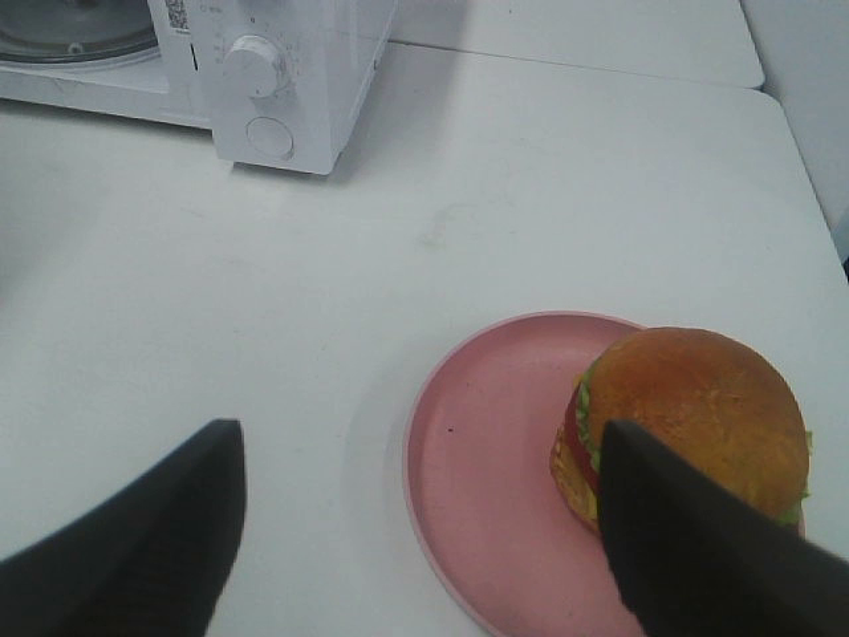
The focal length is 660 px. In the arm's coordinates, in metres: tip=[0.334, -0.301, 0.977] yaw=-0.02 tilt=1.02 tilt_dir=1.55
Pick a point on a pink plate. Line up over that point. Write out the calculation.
Pink plate: at (483, 491)
Going straight down, the gripper lands: below the image
Error right in the image: about 0.037 m
Error up in the image: about 0.088 m
Image right, in the arm's axes = (cos(yaw), sin(yaw)) = (cos(-0.02), sin(-0.02)) = (1.000, -0.020)
Image up, in the arm's axes = (-sin(yaw), cos(yaw)) = (0.020, 1.000)
Move = error right * image right + error up * image up = 0.037 * (1.000, -0.020) + 0.088 * (0.020, 1.000) = (0.039, 0.087) m
Goal = tip + move = (0.334, -0.301) + (0.039, 0.087) = (0.373, -0.214) m
Distance to move = sqrt(0.039^2 + 0.087^2) = 0.095 m
Lined up before the move (within 0.02 m)? 0.095 >= 0.02, so no
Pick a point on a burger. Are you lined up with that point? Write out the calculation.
Burger: at (690, 405)
Going straight down, the gripper lands: below the image
Error right in the image: about 0.124 m
Error up in the image: about 0.095 m
Image right, in the arm's axes = (cos(yaw), sin(yaw)) = (cos(-0.02), sin(-0.02)) = (1.000, -0.020)
Image up, in the arm's axes = (-sin(yaw), cos(yaw)) = (0.020, 1.000)
Move = error right * image right + error up * image up = 0.124 * (1.000, -0.020) + 0.095 * (0.020, 1.000) = (0.126, 0.093) m
Goal = tip + move = (0.334, -0.301) + (0.126, 0.093) = (0.460, -0.208) m
Distance to move = sqrt(0.126^2 + 0.093^2) = 0.157 m
Lined up (within 0.02 m)? 0.157 >= 0.02, so no
